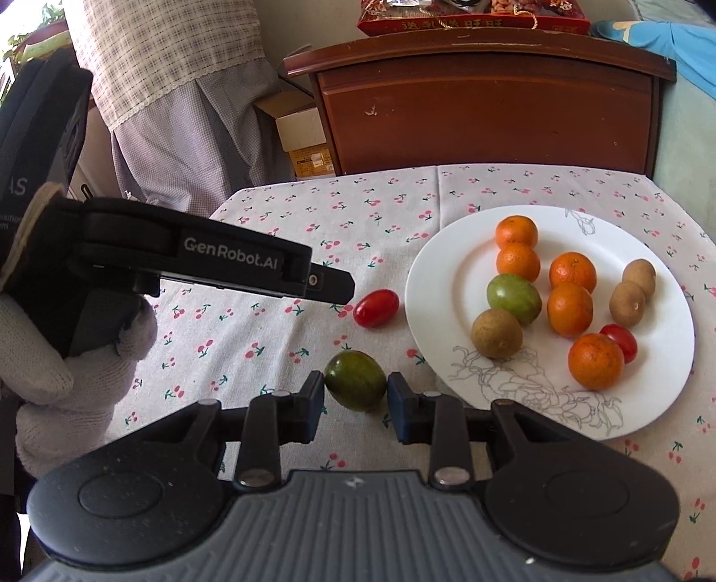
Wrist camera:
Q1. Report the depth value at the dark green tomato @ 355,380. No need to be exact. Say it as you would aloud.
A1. Fourteen centimetres

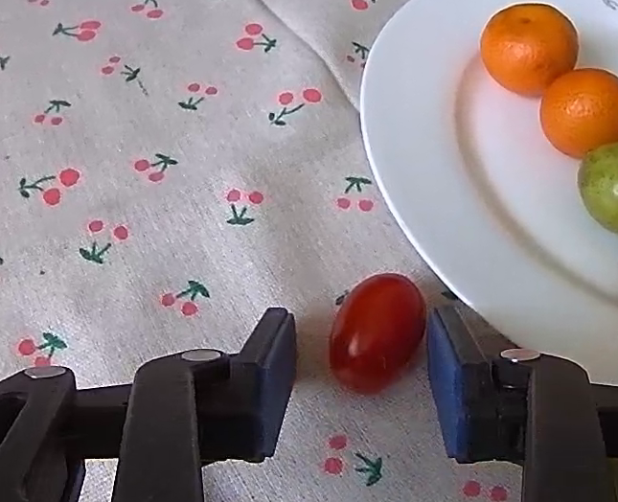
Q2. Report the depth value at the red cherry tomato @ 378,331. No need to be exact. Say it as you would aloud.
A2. Sixteen centimetres

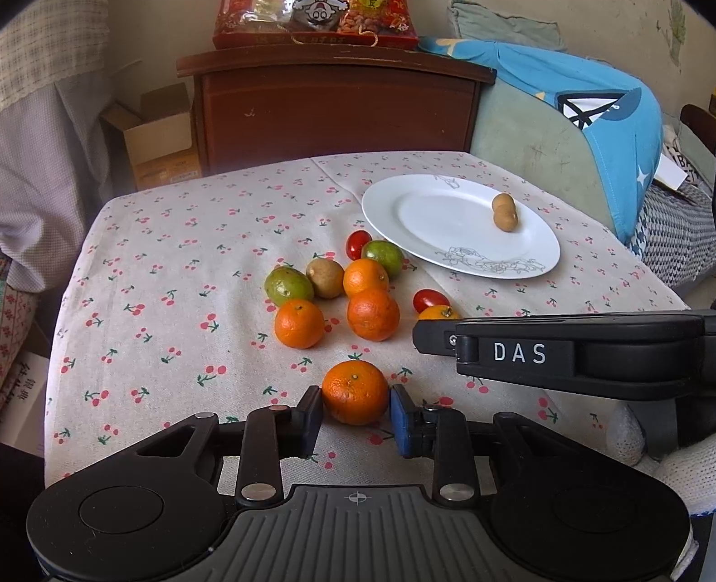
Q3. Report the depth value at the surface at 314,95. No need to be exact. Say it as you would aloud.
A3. Forty-one centimetres

